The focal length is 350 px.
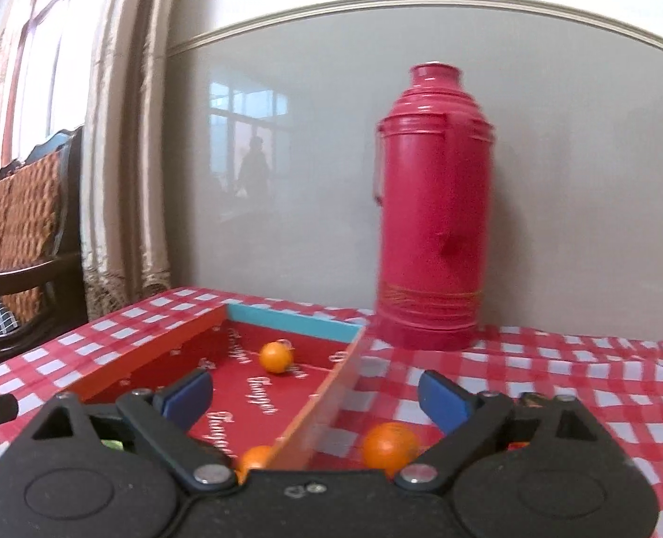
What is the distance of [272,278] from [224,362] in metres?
0.294

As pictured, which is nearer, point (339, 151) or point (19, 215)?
point (339, 151)

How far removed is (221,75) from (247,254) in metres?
0.375

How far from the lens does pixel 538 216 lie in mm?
471

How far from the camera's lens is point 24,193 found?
0.725 m

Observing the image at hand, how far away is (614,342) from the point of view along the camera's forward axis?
1.357 feet

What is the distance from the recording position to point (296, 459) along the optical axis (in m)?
0.194

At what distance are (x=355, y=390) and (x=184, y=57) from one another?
2.481 feet

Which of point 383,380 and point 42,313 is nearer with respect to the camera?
point 383,380

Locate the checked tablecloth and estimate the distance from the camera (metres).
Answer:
(609,395), 0.282 metres

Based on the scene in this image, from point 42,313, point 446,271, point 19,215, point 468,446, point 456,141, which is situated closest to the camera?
point 468,446

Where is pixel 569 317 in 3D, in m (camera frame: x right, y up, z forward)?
(0.390, -0.072, 0.473)

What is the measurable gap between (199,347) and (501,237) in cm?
45.1

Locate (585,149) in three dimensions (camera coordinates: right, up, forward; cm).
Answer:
(40.0, 19.5, 42.2)

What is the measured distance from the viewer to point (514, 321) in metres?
0.508

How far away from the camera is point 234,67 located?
0.600 meters

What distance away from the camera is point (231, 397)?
0.305 metres

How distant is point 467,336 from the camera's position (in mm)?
412
